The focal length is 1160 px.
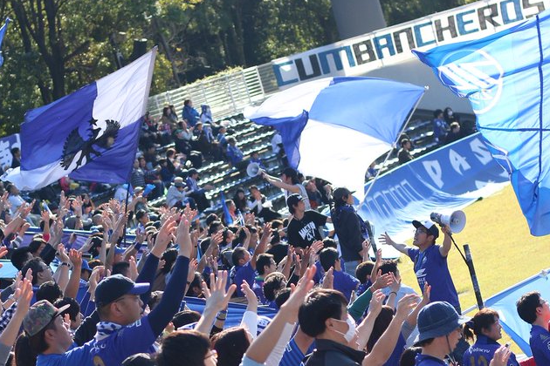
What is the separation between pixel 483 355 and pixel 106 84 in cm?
861

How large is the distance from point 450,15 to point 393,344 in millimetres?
34774

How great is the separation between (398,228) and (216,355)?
8.41 meters

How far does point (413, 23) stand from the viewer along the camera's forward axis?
40662mm

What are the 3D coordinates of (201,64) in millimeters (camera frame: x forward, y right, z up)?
(53744, -3423, 5520)

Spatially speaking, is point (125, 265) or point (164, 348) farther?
point (125, 265)

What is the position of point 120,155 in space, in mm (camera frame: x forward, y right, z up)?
(14528, -1940, 347)

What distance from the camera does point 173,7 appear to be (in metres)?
43.3

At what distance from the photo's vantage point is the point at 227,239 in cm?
1608

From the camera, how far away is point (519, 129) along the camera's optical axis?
10615mm

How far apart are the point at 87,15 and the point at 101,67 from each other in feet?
11.9

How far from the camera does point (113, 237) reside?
39.1 ft

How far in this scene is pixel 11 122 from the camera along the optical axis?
1557 inches

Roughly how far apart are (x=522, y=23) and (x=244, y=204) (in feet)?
42.4

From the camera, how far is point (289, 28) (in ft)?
198

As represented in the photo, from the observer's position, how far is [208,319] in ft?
18.5

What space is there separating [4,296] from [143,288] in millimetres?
4846

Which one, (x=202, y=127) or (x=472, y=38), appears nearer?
(x=472, y=38)

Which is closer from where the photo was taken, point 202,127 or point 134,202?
point 134,202

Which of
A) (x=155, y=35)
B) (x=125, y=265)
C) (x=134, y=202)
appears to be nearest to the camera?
(x=125, y=265)

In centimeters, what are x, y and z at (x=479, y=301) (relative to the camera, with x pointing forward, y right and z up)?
(1137, 199, -116)

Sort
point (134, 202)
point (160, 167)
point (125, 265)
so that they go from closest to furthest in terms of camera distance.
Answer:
point (125, 265)
point (134, 202)
point (160, 167)

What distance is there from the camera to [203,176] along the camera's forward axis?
3249cm
